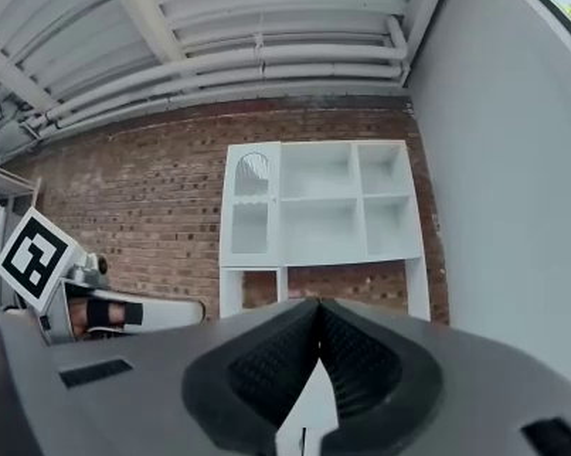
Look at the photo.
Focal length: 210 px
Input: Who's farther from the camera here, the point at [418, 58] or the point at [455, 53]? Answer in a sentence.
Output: Of the point at [418, 58] and the point at [455, 53], the more distant from the viewpoint is the point at [418, 58].
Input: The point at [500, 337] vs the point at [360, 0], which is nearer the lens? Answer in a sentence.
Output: Of the point at [500, 337] and the point at [360, 0], the shallower in depth is the point at [500, 337].
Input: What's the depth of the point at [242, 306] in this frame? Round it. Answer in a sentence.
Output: Relative to the camera, the point at [242, 306] sits at a depth of 122cm.
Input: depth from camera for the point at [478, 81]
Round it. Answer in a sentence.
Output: From the look of it, the point at [478, 81] is 62cm from the camera.
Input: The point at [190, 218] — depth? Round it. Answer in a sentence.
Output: In this image, the depth of the point at [190, 218] is roughly 146cm.
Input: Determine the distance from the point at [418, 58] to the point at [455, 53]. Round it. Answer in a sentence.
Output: The distance of the point at [418, 58] from the point at [455, 53] is about 50cm.
